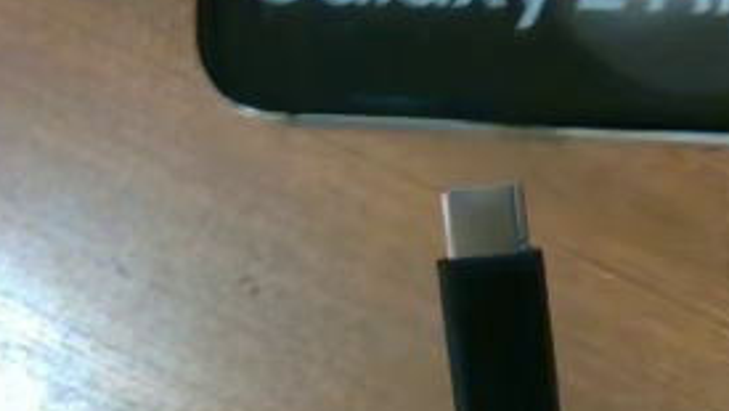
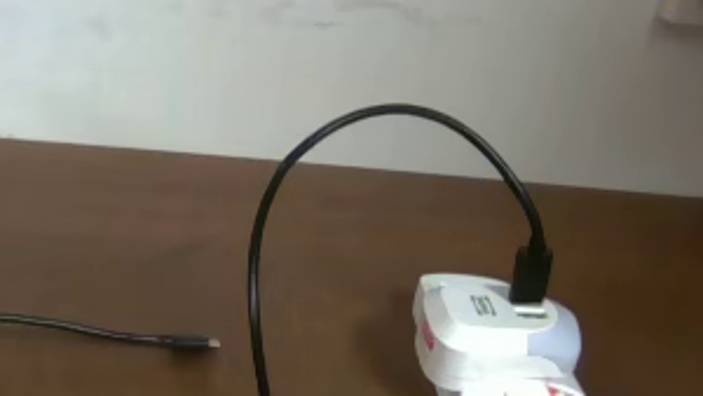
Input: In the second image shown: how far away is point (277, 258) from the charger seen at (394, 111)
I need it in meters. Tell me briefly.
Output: roughly 0.149 m
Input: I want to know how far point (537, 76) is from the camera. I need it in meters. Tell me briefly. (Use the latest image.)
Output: Estimated at 0.627 m.
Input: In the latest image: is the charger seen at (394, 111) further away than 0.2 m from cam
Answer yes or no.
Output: yes
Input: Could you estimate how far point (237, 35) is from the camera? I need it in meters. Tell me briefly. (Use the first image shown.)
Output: The depth is 0.081 m.
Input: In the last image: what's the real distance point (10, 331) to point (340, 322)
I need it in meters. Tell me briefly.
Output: It comes to 0.183 m.
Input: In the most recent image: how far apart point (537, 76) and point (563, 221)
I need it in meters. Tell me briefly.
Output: Estimated: 0.114 m.
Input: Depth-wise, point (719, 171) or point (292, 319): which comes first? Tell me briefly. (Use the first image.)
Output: Point (719, 171), by the look of it.
